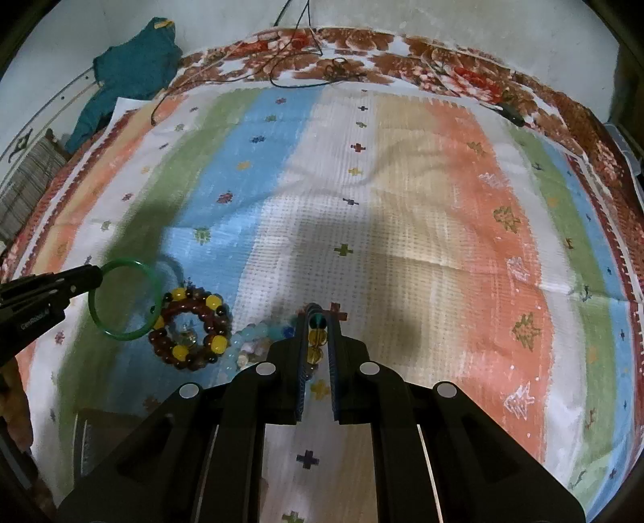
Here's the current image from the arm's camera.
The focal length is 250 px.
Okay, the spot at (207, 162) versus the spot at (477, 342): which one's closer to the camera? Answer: the spot at (477, 342)
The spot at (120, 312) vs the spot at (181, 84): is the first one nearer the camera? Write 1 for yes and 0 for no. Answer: 1
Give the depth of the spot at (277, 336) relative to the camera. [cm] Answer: 18.5 cm
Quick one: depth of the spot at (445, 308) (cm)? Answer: 18.8 cm
